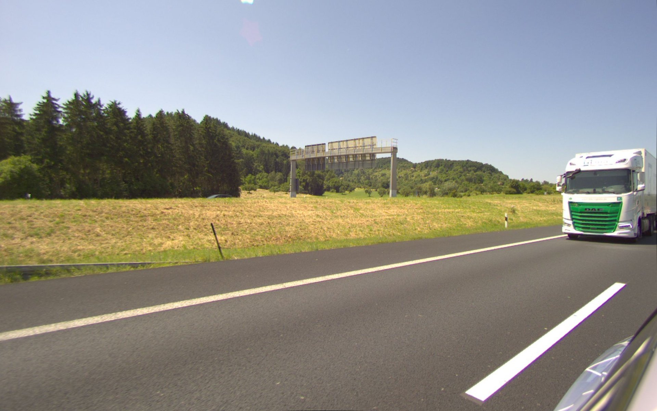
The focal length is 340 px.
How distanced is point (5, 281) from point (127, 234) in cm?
536

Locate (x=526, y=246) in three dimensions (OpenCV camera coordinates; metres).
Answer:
(7.03, 1.51, 11.82)

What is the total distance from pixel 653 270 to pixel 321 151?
1815 inches

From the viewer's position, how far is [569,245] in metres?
12.3

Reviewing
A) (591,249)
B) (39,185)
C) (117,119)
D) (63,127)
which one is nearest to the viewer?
(591,249)

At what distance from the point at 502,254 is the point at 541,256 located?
1036 mm

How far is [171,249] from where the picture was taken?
10882 mm

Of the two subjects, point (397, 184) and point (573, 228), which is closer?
point (573, 228)

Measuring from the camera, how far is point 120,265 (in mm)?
7642

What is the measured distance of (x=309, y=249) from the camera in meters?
10.9

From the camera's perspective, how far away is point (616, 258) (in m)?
9.55

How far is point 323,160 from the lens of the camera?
172 feet

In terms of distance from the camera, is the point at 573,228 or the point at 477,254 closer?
the point at 477,254

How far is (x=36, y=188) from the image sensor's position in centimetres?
4615

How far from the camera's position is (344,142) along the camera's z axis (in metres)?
49.4

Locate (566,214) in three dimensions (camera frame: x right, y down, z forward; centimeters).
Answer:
(1081, 57, 1513)

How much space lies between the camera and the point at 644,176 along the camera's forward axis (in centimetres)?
1348

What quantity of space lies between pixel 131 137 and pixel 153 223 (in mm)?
60394

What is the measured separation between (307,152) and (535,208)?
31.7m

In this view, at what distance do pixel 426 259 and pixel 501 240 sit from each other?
21.6ft

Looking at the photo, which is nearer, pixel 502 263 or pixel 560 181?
pixel 502 263

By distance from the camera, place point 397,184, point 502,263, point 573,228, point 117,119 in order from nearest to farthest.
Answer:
1. point 502,263
2. point 573,228
3. point 397,184
4. point 117,119

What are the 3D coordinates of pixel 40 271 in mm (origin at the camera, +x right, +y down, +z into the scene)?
(-5705, 1354, 6824)
